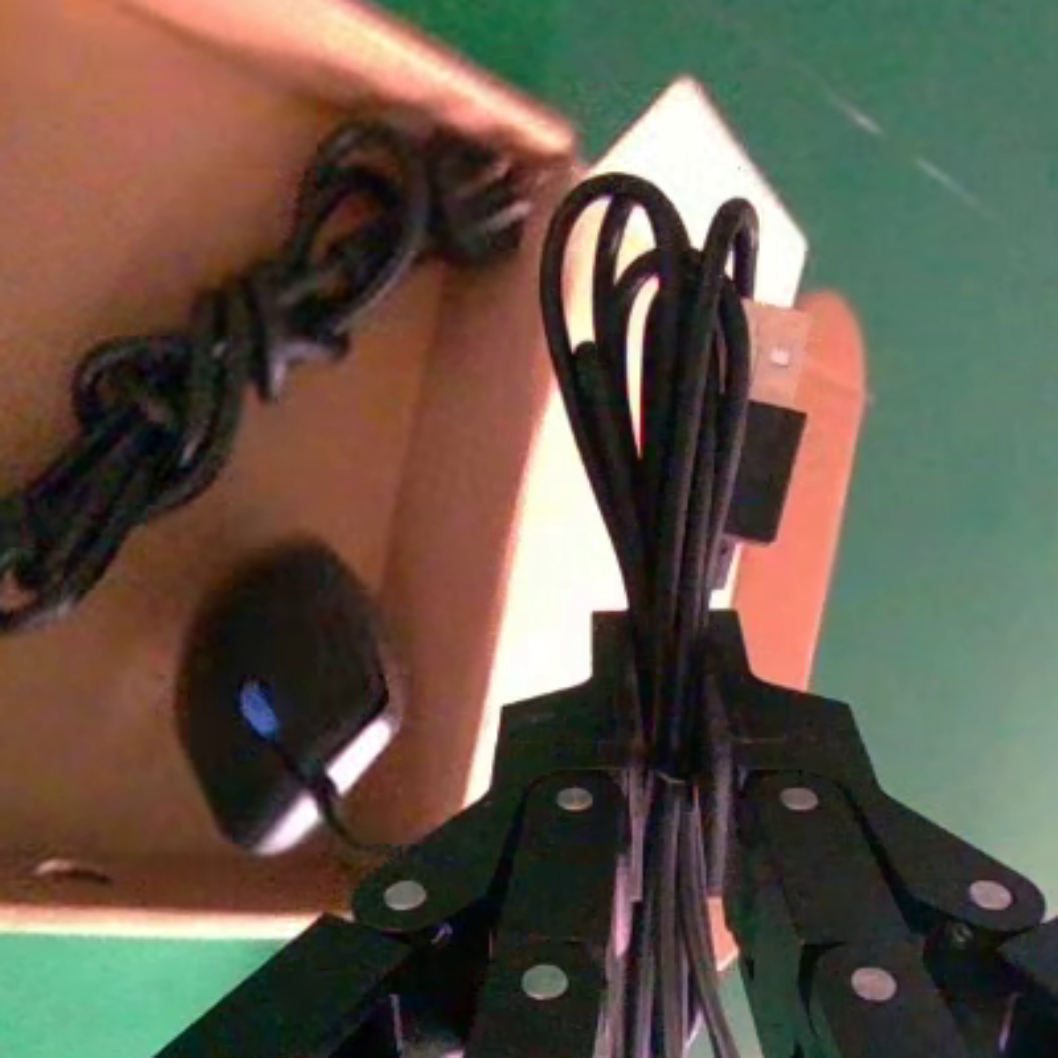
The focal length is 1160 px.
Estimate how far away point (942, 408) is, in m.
0.59
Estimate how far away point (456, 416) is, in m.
0.36
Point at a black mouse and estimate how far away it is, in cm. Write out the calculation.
Pixel: (292, 704)
Edge pixels: (181, 740), (386, 655)
Span in the image = √((386 - 181)² + (740 - 655)²) = 222 px
Physical span ≈ 6.3 cm
Distance = focal length × physical span / span in the image = 1160 × 6.3 / 222 = 32.9 cm
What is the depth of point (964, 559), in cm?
61.7
